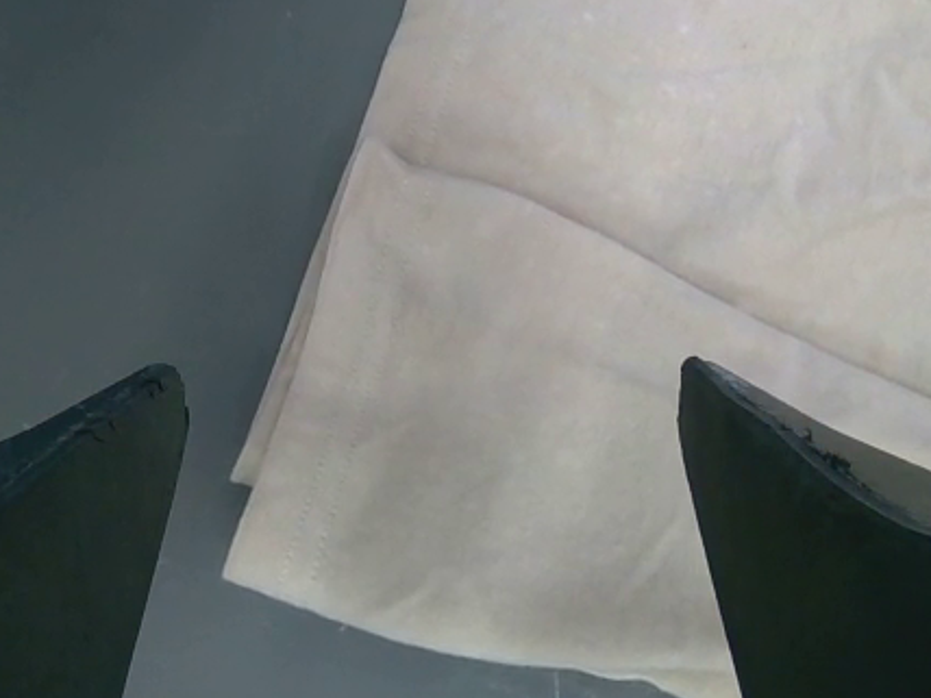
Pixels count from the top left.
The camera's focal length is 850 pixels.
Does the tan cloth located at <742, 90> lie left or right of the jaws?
Right, that's it.
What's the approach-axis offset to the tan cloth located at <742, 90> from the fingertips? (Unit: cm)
I'd say 12.9 centimetres.
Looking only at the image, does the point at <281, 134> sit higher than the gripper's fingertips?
Yes.
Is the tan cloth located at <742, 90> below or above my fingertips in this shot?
In the shot, the tan cloth located at <742, 90> is above the fingertips.
